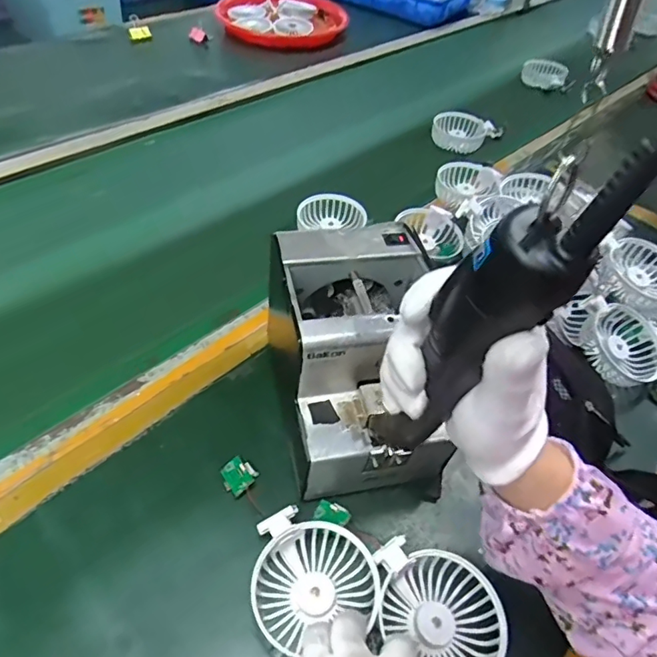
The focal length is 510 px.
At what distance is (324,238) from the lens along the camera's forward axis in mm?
416

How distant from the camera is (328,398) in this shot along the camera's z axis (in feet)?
1.32

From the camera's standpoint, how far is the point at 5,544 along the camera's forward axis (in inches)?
15.30

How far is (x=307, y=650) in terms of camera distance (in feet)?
1.02

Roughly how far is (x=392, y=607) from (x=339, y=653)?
87mm

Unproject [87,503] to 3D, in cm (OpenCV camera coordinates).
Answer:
(-19.3, 14.0, 40.9)

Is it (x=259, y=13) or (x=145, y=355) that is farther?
(x=259, y=13)

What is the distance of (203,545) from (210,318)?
0.842 ft

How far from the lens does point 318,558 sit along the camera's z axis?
391mm

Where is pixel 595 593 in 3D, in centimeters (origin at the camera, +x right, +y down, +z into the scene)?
(15.9, 15.8, 30.4)

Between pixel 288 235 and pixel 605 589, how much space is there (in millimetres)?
320

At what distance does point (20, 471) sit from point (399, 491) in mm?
319

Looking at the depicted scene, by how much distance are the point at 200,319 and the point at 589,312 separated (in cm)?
42.6

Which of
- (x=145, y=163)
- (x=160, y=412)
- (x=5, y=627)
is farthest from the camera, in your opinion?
(x=145, y=163)

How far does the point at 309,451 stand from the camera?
377 millimetres

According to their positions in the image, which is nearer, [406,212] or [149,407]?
[149,407]

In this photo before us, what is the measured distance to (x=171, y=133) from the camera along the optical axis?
79.3 cm

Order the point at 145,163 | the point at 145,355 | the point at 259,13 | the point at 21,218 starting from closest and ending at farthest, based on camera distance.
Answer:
the point at 145,355 → the point at 21,218 → the point at 145,163 → the point at 259,13

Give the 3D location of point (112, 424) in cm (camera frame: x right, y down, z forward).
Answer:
(-19.3, 8.6, 45.5)

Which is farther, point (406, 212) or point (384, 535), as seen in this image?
point (406, 212)

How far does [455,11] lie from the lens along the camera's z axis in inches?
42.12

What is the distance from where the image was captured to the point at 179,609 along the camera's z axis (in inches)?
14.64

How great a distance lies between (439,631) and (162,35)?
106.8cm
